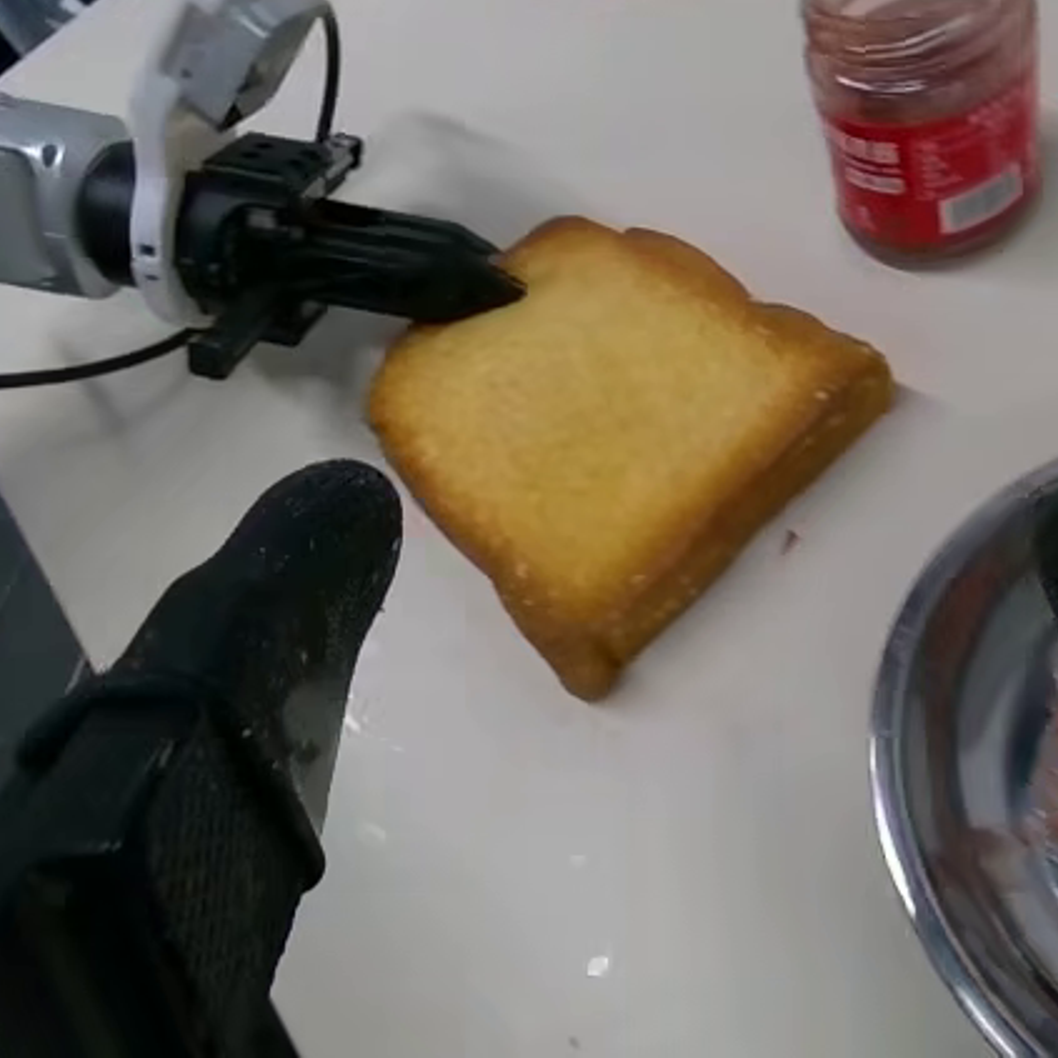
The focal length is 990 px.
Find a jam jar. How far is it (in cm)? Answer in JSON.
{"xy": [961, 126], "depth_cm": 24.7}
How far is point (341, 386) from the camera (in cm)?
33.8
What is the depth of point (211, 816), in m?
0.065
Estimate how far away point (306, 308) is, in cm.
32.8
